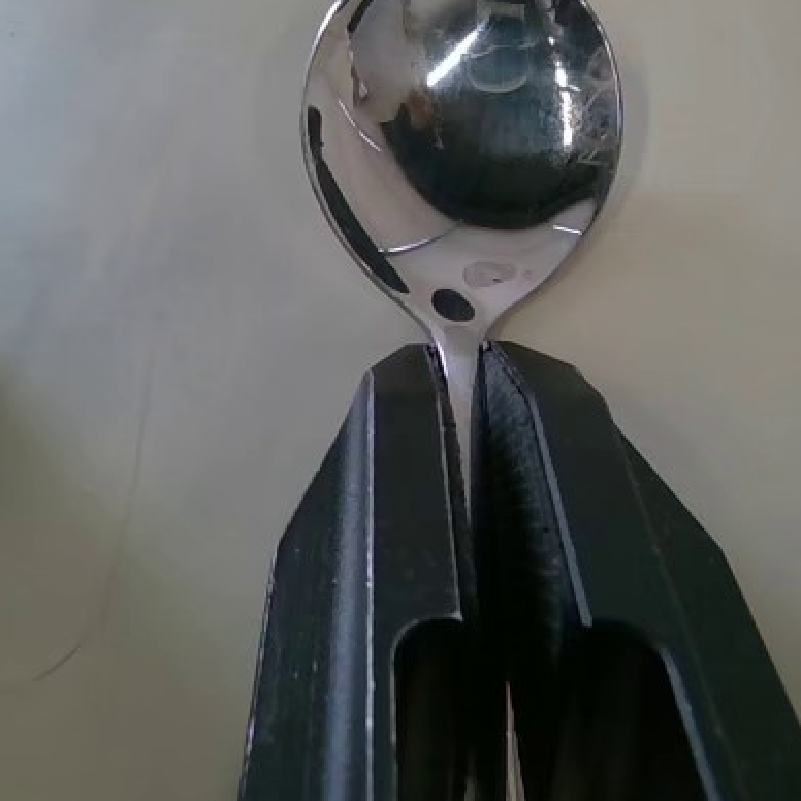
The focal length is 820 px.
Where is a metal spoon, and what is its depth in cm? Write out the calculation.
Location: (461, 91)
Endpoints: (302, 129), (566, 255)
Apparent size = √((566 − 302)² + (255 − 129)²) = 293 px
Physical size ≈ 4.1 cm
Distance from the camera = focal length × physical size ÷ apparent size = 820 × 4.1 ÷ 293 = 11.5 cm
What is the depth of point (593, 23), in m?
0.11
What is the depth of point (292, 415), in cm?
10.0
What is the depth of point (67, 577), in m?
0.09
